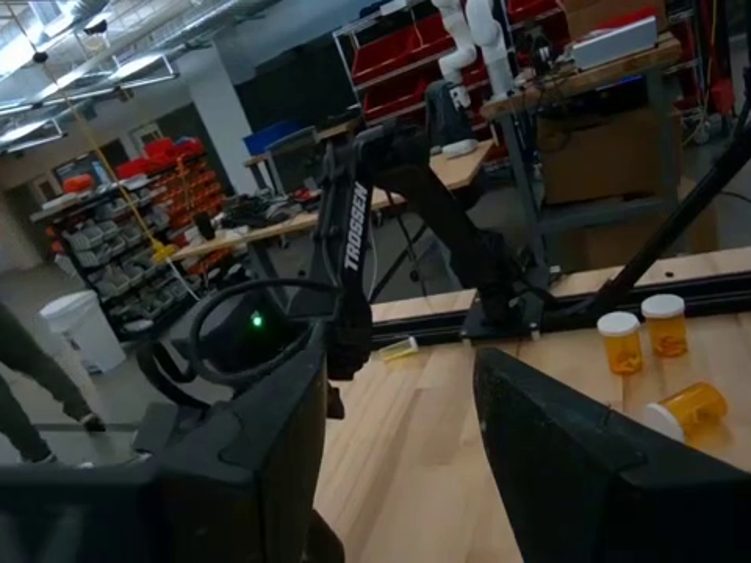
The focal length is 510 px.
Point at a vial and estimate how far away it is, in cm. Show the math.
Location: (617, 322)
Opposite edges: (617, 312), (623, 375)
Apparent size = sqrt((623 - 617)^2 + (375 - 312)^2) = 63 px
True size ≈ 7.7 cm
Distance from the camera = focal length * true size / apparent size = 510 * 7.7 / 63 = 62.3 cm
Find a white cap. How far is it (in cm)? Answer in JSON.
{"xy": [662, 305], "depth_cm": 61.9}
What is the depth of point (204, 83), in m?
5.24
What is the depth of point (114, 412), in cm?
314.6
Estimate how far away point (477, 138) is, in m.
2.64
